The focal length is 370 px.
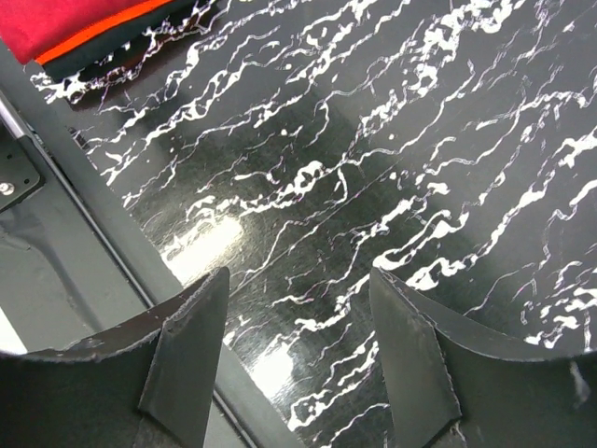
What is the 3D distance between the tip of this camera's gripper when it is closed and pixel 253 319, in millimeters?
249

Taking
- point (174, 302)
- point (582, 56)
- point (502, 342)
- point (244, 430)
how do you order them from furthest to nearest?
point (582, 56), point (244, 430), point (174, 302), point (502, 342)

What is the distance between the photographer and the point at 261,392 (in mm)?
365

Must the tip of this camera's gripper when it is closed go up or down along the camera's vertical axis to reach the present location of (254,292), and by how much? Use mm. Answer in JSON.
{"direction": "down", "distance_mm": 49}

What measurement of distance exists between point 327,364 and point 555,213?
0.990 ft

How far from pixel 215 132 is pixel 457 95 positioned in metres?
0.29

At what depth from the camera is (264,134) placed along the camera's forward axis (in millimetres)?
431

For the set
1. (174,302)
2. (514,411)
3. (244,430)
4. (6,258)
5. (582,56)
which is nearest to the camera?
(514,411)

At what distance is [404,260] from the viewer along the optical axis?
39.3cm

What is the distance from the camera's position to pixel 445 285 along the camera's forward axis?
1.267 ft

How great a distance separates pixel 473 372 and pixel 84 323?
1.362ft

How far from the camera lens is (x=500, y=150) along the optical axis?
1.387ft

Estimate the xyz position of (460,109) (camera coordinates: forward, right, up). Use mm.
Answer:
(436, 190, 142)

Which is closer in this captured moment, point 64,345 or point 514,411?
point 514,411

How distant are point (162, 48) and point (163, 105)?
0.271ft

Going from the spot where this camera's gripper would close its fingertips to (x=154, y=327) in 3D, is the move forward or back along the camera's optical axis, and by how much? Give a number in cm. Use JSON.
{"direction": "back", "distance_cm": 6.3}

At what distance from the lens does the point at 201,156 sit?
425 mm

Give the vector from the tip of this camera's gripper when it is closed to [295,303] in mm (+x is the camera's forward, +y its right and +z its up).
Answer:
(235, -6, -60)

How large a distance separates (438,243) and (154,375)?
369 mm

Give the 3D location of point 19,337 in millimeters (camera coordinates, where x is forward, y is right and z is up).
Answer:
(375, -294, -114)

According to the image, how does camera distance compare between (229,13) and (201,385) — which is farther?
(229,13)

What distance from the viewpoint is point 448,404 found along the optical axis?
72 mm

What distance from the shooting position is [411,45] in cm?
45.8

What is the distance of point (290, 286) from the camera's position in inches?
15.29

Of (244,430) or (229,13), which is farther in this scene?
(229,13)

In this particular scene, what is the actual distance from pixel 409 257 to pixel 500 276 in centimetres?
9.9

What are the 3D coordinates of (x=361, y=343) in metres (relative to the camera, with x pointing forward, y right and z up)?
(0.373, 0.061, -0.119)
